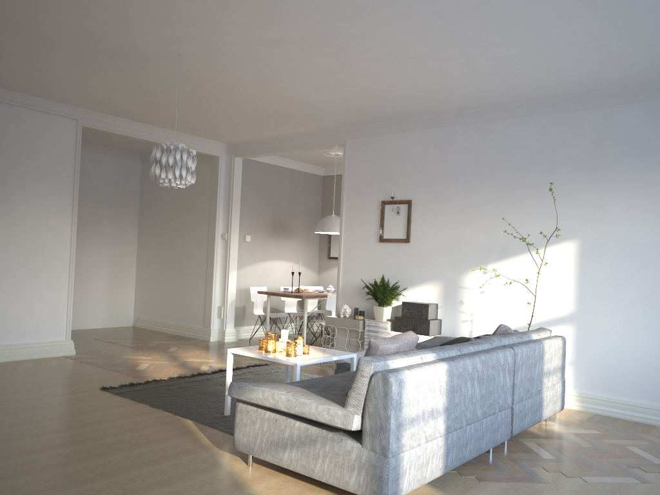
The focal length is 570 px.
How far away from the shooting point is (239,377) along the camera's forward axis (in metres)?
5.69

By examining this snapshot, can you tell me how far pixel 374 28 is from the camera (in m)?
3.87

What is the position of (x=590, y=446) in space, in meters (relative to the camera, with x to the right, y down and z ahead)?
(1.81, 1.32, 3.97)

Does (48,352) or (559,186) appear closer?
(559,186)

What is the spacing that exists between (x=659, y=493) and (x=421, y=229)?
3461 millimetres

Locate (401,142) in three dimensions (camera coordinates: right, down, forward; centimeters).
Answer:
(79, -126, 632)

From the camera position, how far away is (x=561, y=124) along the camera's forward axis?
5.23 metres

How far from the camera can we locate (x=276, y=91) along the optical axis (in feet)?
17.8

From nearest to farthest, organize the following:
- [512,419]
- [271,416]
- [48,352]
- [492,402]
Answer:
[271,416] → [492,402] → [512,419] → [48,352]

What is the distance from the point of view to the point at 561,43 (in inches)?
156

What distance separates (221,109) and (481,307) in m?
3.44

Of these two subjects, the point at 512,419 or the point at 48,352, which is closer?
the point at 512,419

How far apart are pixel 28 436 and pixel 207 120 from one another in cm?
414

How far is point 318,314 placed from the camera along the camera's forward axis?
9768 mm

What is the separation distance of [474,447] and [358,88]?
3.30 m

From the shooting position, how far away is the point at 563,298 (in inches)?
203

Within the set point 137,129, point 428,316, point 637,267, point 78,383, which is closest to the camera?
point 637,267

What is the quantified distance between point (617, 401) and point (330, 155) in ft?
17.1

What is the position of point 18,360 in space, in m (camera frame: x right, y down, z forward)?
(-3.28, 1.10, 6.02)

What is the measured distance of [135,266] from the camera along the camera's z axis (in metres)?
9.31

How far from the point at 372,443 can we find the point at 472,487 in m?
0.83

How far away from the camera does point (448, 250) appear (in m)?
5.91
